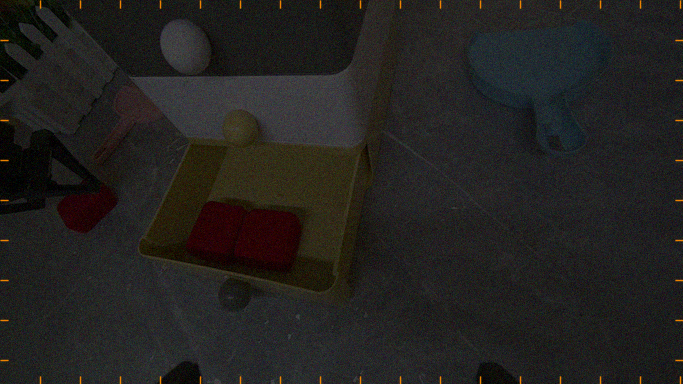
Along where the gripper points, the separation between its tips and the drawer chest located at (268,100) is 17 cm.
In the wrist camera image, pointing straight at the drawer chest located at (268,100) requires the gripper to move up.
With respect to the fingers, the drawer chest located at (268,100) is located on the left.
